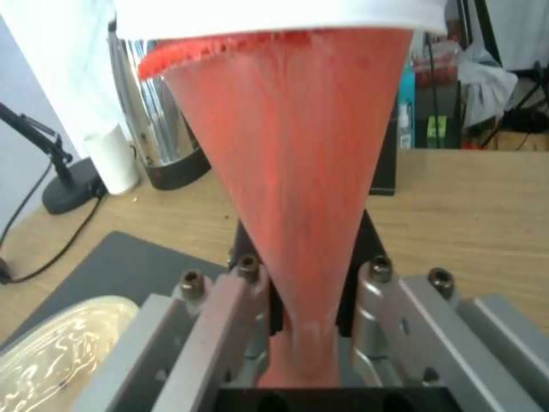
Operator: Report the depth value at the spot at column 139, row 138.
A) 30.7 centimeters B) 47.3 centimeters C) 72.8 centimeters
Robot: B
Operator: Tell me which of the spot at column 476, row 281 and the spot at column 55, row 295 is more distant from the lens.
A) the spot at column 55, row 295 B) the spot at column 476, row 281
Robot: A
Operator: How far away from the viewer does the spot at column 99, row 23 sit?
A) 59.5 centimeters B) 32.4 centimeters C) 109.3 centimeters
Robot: A
